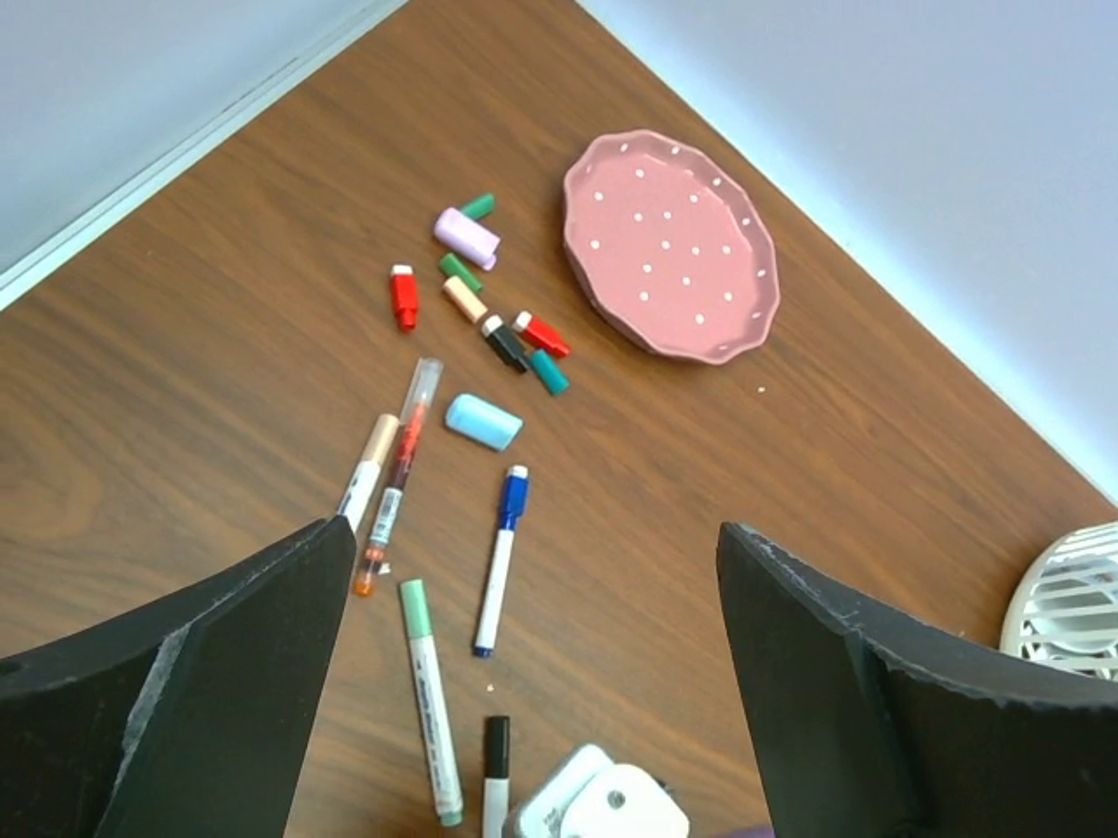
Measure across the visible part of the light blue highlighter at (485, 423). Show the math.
True span: about 4.2 cm
Endpoints: (449, 405), (513, 437)
Span in pixels = sqrt((513 - 449)^2 + (437 - 405)^2) = 72 px
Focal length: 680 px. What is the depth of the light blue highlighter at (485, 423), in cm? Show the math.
Depth = focal length * true span / span in pixels = 680 * 4.2 / 72 = 39.7 cm
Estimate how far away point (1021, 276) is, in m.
0.618
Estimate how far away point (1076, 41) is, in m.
0.472
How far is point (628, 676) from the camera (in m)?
0.412
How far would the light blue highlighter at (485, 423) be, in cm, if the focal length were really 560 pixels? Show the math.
Depth = focal length * true span / span in pixels = 560 * 4.2 / 72 = 32.7 cm
